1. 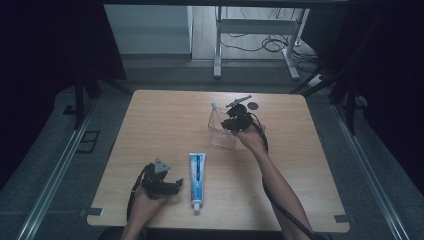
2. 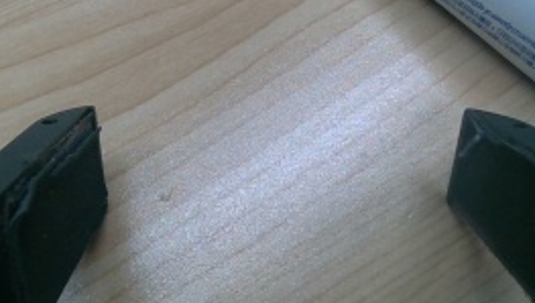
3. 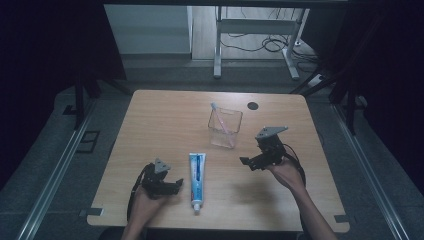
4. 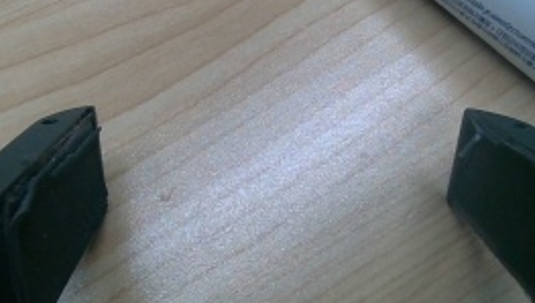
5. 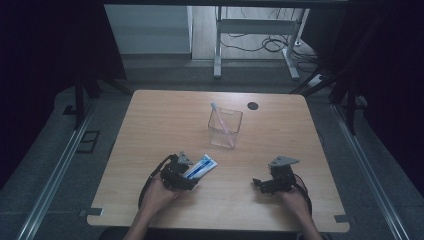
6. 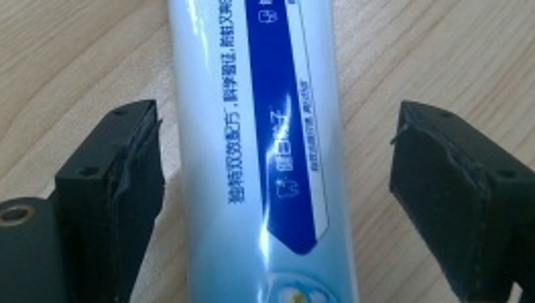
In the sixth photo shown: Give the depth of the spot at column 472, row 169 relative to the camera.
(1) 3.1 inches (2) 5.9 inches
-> 1
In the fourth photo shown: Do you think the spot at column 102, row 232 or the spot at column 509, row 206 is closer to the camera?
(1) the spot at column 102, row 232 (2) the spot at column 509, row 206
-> 2
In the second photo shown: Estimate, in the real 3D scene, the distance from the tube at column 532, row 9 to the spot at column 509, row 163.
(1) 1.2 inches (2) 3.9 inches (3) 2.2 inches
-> 3
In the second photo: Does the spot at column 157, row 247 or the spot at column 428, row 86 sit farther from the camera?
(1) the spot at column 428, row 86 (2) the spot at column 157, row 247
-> 1
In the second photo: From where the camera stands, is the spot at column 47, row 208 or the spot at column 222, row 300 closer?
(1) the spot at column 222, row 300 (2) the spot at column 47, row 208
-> 2
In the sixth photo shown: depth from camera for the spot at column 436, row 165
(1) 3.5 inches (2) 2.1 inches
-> 1
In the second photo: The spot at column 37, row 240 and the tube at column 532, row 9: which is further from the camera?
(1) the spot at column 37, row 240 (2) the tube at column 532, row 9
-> 2
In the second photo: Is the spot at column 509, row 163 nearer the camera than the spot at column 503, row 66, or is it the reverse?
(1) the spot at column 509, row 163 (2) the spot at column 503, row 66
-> 1
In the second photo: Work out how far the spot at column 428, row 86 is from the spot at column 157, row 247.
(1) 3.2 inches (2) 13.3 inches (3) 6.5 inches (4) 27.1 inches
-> 1
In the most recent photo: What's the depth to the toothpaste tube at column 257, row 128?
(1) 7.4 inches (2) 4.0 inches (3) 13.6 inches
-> 2
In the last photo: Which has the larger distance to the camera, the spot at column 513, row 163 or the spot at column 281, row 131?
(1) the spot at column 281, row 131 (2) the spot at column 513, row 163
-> 1
